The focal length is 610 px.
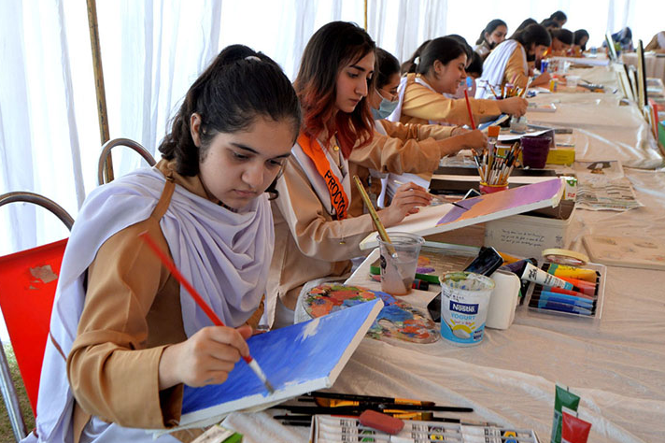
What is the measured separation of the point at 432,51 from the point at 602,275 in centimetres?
182

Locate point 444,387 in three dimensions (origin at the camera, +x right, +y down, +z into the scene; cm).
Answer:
(16, 24, 88)

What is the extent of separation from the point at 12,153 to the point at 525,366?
58.2 inches

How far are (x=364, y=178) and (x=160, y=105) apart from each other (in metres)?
0.79

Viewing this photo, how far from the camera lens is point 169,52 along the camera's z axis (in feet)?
7.11

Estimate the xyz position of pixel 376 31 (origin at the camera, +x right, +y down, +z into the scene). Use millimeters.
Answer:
(353, -1513, 4808)

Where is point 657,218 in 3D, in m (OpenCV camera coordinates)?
(0.95, -0.01, 1.77)

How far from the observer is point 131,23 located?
1983 millimetres

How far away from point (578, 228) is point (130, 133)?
147 cm

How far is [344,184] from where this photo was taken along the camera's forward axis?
172 cm

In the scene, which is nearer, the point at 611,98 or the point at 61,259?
the point at 61,259

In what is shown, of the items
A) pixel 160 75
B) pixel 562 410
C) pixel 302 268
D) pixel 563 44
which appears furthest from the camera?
pixel 563 44

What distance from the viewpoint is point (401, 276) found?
1222 millimetres

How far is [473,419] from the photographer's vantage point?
813 mm

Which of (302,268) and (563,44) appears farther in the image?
(563,44)

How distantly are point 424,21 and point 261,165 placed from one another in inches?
234

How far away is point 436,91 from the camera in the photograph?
2.98 m

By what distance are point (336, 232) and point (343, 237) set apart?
0.02 meters

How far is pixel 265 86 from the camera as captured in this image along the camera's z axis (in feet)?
3.24

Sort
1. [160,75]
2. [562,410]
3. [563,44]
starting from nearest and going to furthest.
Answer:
[562,410] < [160,75] < [563,44]

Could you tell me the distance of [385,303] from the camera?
1.18 meters

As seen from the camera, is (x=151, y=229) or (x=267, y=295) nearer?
(x=151, y=229)

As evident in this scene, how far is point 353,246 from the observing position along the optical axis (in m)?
1.51
